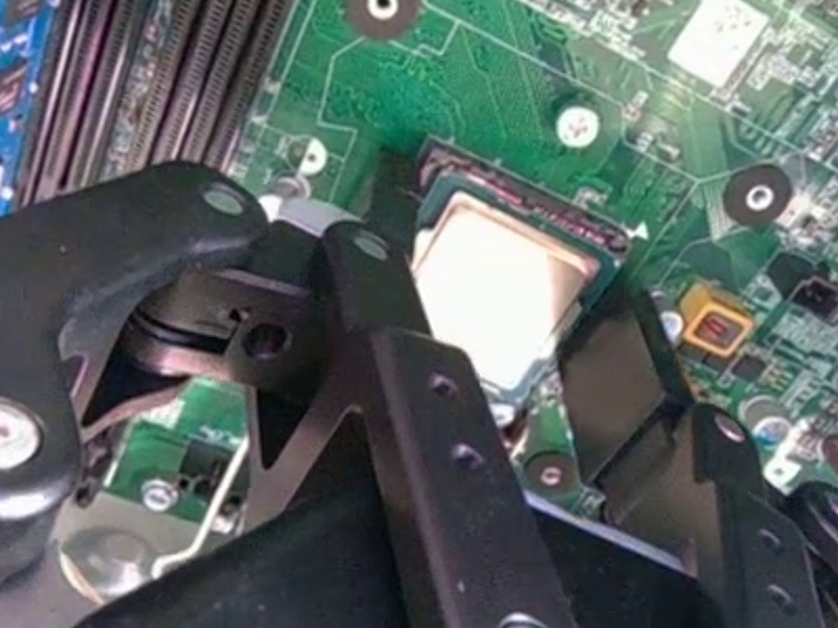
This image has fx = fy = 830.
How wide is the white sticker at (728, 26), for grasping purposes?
Approximately 11 mm.

